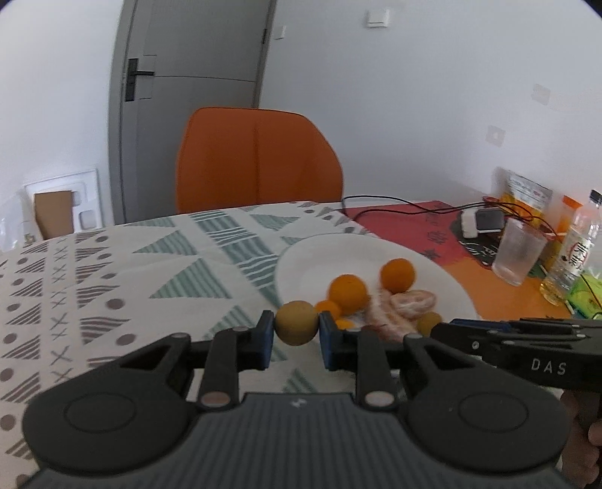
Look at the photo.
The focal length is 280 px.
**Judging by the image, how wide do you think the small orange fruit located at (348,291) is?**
Roughly 1.5 inches

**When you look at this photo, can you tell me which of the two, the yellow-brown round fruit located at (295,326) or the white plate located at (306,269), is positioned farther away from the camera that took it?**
The white plate

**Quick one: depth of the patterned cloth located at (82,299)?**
Roughly 8.2 inches

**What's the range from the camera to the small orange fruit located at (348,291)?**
Roughly 9.7 inches

